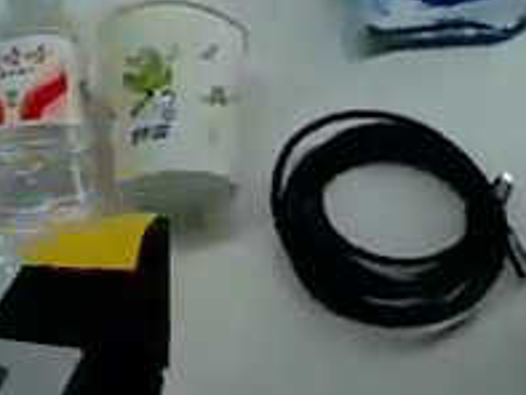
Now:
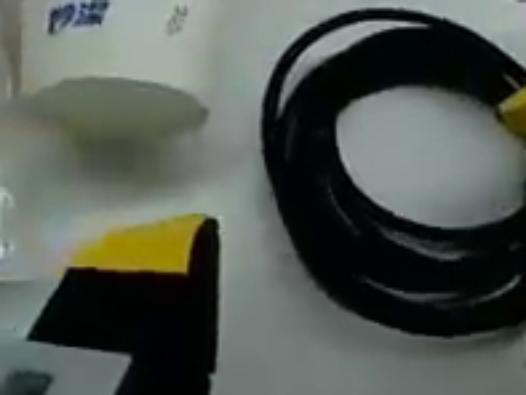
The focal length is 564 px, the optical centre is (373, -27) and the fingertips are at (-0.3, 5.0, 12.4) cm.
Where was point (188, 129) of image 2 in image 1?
[224, 199]
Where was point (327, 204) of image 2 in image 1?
[319, 245]
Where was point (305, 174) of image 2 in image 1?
[303, 226]
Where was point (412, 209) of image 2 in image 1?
[379, 246]
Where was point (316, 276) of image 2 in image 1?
[314, 299]
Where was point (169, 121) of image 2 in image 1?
[212, 195]
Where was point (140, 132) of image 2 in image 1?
[193, 203]
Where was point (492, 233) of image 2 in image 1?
[440, 258]
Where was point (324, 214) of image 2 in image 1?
[317, 253]
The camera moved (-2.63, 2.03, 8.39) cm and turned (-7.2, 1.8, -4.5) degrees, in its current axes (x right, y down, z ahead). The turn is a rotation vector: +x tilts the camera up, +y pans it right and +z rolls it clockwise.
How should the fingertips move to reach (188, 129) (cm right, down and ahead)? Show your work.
Match in image 1: (224, 199)
Lens distortion: too large to triangulate
Depth ~ 15.2 cm
Right of the camera ~ -5.3 cm
Down from the camera ~ 4.5 cm
From the fingertips = (right, down, depth) - fingertips = (-5.3, 4.5, 15.2) - (-0.3, 5.0, 12.4) = (-5.0, -0.5, 2.8) cm
Would the fingertips close on that exact spot? no
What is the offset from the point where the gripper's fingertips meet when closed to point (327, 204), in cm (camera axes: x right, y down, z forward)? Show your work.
Match in image 1: (319, 245)
Lens distortion: too large to triangulate
Depth ~ 15.4 cm
Right of the camera ~ -1.3 cm
Down from the camera ~ 6.7 cm
From the fingertips = (right, down, depth) - fingertips = (-1.3, 6.7, 15.4) - (-0.3, 5.0, 12.4) = (-1.0, 1.7, 3.0) cm
Would the fingertips close on that exact spot? no
